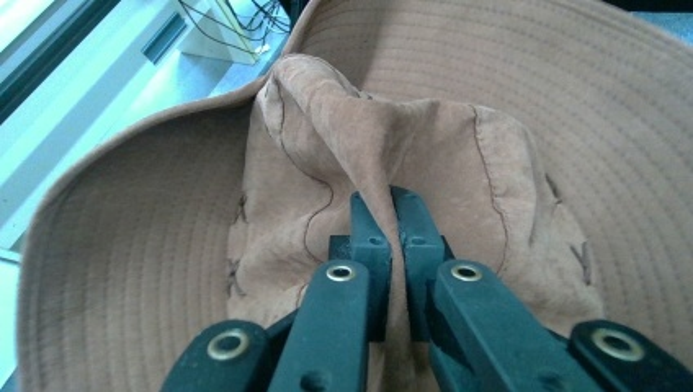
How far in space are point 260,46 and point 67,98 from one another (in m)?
0.84

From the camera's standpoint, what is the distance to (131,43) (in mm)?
1226

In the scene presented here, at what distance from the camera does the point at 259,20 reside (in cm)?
168.1

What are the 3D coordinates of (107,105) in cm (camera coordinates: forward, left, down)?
(123.9, 84.4, -32.1)

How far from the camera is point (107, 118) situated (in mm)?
1255

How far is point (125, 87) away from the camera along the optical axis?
1264 mm

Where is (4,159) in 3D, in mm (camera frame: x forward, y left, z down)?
(1052, 1022, -111)

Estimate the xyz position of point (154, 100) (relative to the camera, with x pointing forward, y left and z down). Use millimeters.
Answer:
(1778, 970, -484)

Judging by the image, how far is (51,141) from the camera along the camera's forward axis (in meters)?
1.14

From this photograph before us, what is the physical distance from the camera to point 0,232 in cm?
112.1

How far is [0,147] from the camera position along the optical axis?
1.04 meters

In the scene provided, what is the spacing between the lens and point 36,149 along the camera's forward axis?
1.11m

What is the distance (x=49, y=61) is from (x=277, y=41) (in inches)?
40.84

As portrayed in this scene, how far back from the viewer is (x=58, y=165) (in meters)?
1.19

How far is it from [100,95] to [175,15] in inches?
15.77
